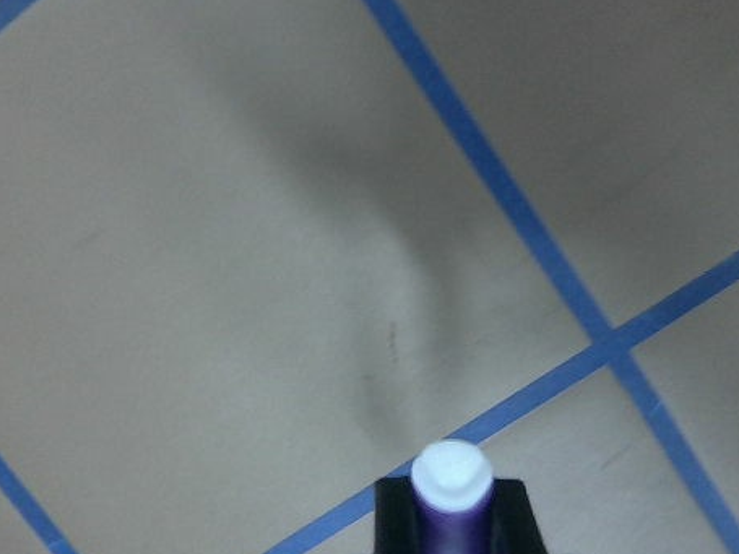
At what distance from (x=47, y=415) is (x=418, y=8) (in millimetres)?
225

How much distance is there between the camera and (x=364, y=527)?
0.323 m

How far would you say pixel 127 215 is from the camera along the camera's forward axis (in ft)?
0.989

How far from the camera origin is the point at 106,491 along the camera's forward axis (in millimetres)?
328

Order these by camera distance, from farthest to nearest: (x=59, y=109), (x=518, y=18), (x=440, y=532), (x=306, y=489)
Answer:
1. (x=306, y=489)
2. (x=59, y=109)
3. (x=518, y=18)
4. (x=440, y=532)

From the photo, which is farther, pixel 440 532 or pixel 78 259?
pixel 78 259

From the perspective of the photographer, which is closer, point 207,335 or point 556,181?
point 556,181

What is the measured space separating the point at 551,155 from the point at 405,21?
7.4 centimetres

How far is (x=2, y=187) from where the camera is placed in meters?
0.303

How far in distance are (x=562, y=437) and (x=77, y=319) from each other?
20.5cm

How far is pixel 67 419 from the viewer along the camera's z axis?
323mm

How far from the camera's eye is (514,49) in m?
0.276

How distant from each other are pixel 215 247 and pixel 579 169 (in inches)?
5.72

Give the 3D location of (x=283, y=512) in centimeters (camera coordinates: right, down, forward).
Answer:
(-3.7, 10.0, 32.5)

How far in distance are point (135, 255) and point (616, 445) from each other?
21.0 centimetres

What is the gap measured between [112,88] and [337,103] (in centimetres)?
8.7

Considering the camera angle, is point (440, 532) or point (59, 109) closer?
point (440, 532)

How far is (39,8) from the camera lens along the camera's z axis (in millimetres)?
286

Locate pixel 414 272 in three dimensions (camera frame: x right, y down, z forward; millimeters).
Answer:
(18, -2, 298)

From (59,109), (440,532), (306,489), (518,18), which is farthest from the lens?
(306,489)

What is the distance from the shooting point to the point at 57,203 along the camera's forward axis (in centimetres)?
30.2

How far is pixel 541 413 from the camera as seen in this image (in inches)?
12.07

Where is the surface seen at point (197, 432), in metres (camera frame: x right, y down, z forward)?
(-0.072, 0.065, 0.320)
